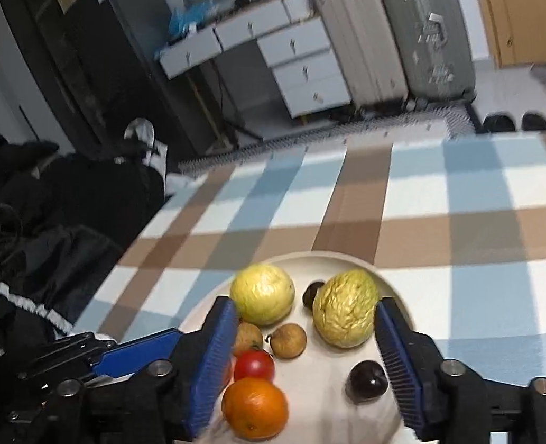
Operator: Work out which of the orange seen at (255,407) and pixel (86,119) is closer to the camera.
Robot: Pretty sure it's the orange seen at (255,407).
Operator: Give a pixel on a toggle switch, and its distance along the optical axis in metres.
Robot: I don't see the toggle switch anywhere in the frame.
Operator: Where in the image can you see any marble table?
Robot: I don't see the marble table anywhere in the frame.
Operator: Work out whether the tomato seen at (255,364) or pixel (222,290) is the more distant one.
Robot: That would be pixel (222,290).
